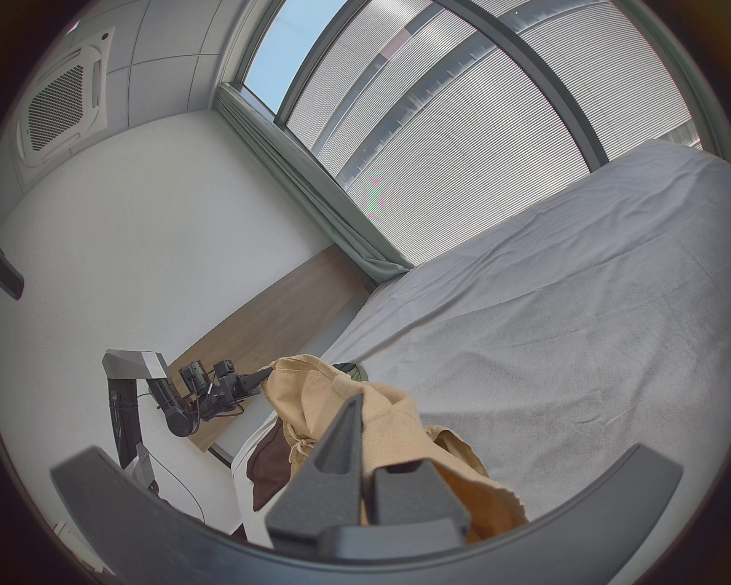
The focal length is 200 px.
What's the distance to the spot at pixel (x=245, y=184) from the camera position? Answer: Approx. 124 cm.
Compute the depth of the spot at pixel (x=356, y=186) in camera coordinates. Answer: Approx. 125 cm.
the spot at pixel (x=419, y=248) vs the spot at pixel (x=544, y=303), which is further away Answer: The spot at pixel (x=419, y=248).
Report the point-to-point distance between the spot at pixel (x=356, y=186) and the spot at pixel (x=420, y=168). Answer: Approx. 45 cm.
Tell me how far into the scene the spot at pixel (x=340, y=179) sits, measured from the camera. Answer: Approx. 128 cm.
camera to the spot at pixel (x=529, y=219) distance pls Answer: Approx. 63 cm.
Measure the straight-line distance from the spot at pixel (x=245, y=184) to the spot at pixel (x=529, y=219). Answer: Approx. 177 cm.
